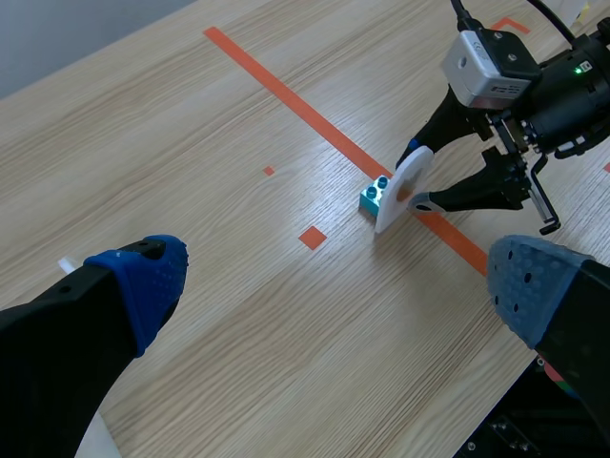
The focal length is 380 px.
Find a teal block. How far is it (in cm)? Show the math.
Position in the image: (372, 195)
Endpoints: (367, 210), (377, 178)
Size in pixels = √((377 − 367)² + (210 − 178)²) = 34 px
Physical size ≈ 3.2 cm
Distance from the camera = focal length × physical size / size in pixels = 380 × 3.2 / 34 = 35.8 cm
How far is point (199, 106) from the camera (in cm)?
43.5
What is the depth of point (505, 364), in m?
0.31
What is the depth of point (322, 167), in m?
0.40
